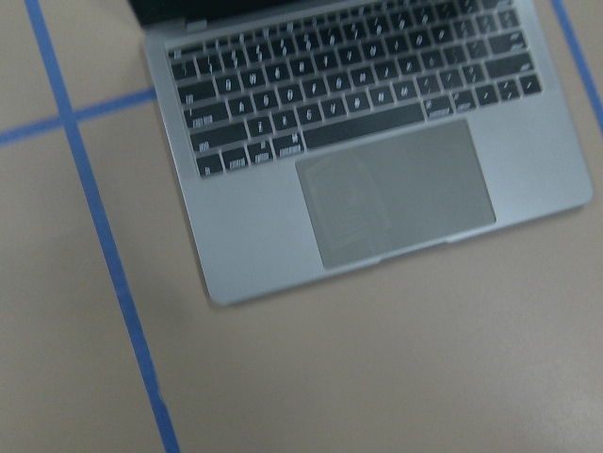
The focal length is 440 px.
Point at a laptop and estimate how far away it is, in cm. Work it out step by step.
Position in the image: (349, 134)
Opposite edges: (172, 154), (548, 53)
Apparent size = sqrt((548 - 172)^2 + (154 - 53)^2) = 389 px
True size ≈ 30.7 cm
Depth = focal length * true size / apparent size = 440 * 30.7 / 389 = 34.7 cm
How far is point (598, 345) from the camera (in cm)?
34.3
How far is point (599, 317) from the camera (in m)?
0.34
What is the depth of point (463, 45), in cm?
34.5
